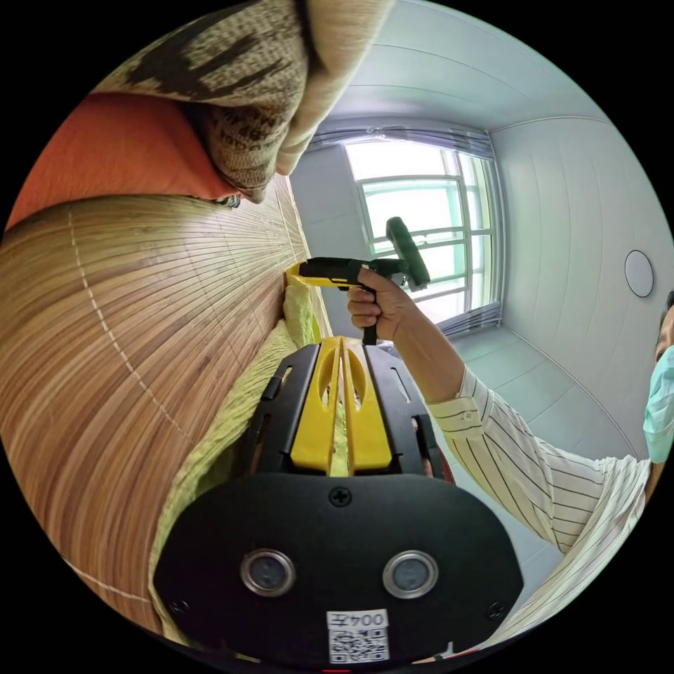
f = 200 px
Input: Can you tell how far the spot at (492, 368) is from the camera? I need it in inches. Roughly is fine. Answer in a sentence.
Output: The z-distance from the camera to the spot at (492, 368) is 86in.
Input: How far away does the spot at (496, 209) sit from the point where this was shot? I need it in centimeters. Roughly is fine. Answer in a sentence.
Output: Seen from the camera, the spot at (496, 209) lies at a depth of 200cm.
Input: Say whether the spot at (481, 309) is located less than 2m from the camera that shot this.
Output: No.
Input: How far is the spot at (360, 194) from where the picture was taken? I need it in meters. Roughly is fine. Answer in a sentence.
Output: The distance between the lens and the spot at (360, 194) is 1.91m.
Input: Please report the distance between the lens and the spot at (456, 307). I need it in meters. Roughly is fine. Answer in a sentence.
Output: The camera sees the spot at (456, 307) at a depth of 2.85m.
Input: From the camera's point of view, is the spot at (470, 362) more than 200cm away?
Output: Yes.
